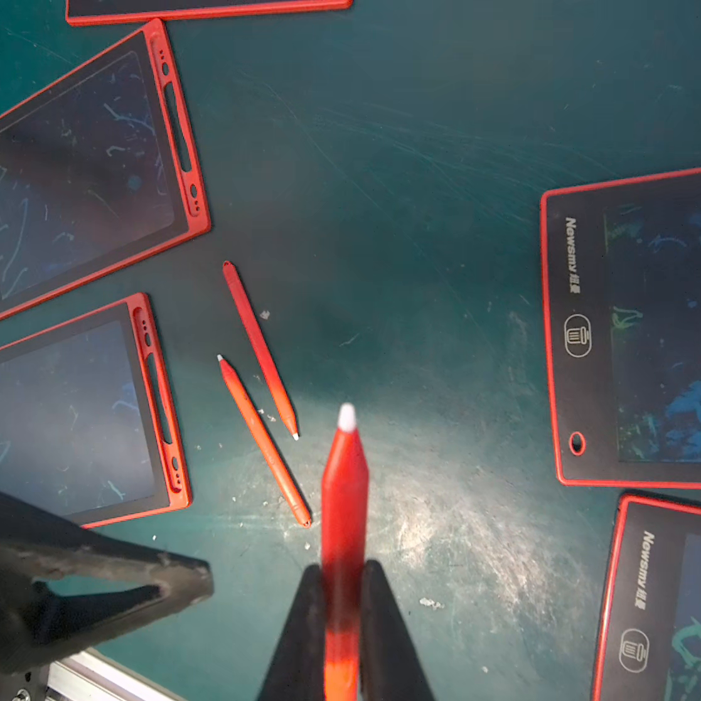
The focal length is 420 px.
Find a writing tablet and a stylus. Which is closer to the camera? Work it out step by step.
Writing tablet: at (58, 409), depth ≈ 32.1 cm
Stylus: at (251, 417), depth ≈ 27.3 cm
Comparison: 27.3 < 32.1
Answer: stylus
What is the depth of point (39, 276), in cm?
32.5
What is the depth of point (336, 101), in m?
0.259
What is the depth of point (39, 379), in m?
0.326
